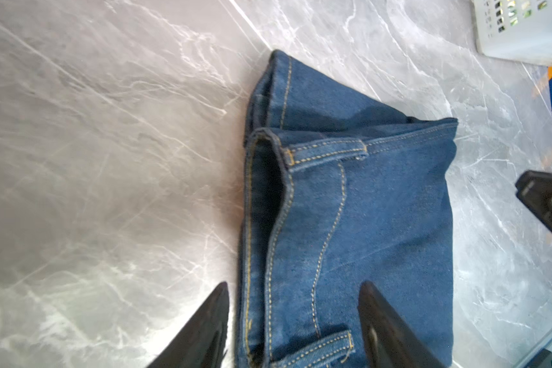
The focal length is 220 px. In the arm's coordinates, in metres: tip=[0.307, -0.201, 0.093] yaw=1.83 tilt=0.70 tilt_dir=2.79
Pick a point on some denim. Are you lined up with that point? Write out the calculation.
Denim: at (347, 219)
Going straight down, the gripper lands at: (258, 262)
Offset right in the picture ≈ 0.049 m
Offset up in the picture ≈ 0.025 m
Picture right, in the arm's axes = (cos(yaw), sin(yaw)) = (cos(1.83), sin(1.83)) = (-0.256, 0.967)
Picture up, in the arm's axes = (-sin(yaw), cos(yaw)) = (-0.967, -0.256)
Move = offset right · picture right + offset up · picture up = 0.049 · (-0.256, 0.967) + 0.025 · (-0.967, -0.256) = (-0.037, 0.041) m
Target = tip + move = (0.307, -0.201) + (-0.037, 0.041) = (0.270, -0.160) m
Length of the move = √((-0.037)² + 0.041²) = 0.055 m
Lined up (within 0.02 m)? 0.055 ≥ 0.02, so no
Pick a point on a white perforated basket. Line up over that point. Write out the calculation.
White perforated basket: at (543, 23)
Going straight down, the gripper lands at: (258, 262)
Offset right in the picture ≈ 0.327 m
Offset up in the picture ≈ 0.228 m
Picture right, in the arm's axes = (cos(yaw), sin(yaw)) = (cos(1.83), sin(1.83)) = (-0.256, 0.967)
Picture up, in the arm's axes = (-sin(yaw), cos(yaw)) = (-0.967, -0.256)
Move = offset right · picture right + offset up · picture up = 0.327 · (-0.256, 0.967) + 0.228 · (-0.967, -0.256) = (-0.304, 0.258) m
Target = tip + move = (0.307, -0.201) + (-0.304, 0.258) = (0.003, 0.057) m
Length of the move = √((-0.304)² + 0.258²) = 0.399 m
Lined up before the move (within 0.02 m)? 0.399 ≥ 0.02, so no
